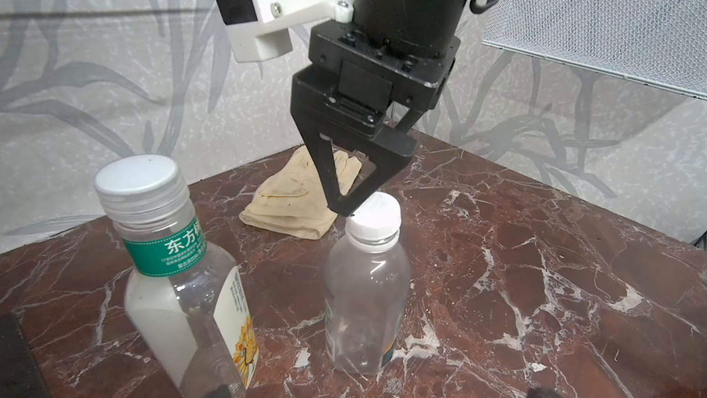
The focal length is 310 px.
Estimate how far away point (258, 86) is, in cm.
58.0
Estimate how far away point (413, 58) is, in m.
0.16
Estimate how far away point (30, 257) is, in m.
0.38
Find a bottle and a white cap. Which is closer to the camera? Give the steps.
Bottle: at (368, 265), depth: about 22.8 cm
White cap: at (140, 185), depth: about 16.0 cm
Comparison: 16.0 < 22.8
Closer: white cap
